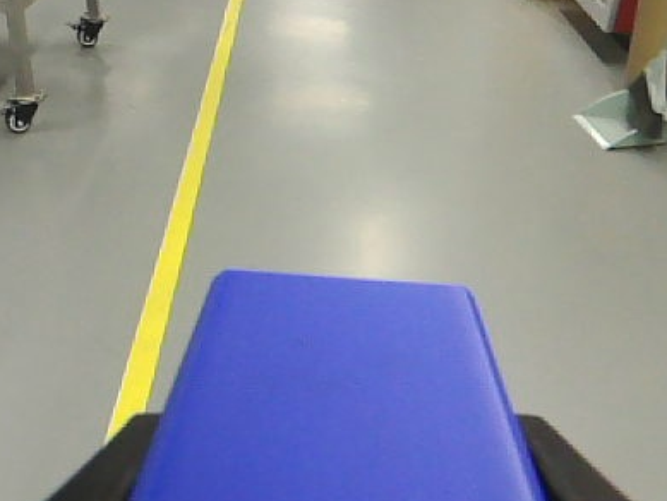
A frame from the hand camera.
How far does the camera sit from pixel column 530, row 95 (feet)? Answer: 9.7
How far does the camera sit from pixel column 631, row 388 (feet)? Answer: 5.5
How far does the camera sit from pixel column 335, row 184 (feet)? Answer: 7.5
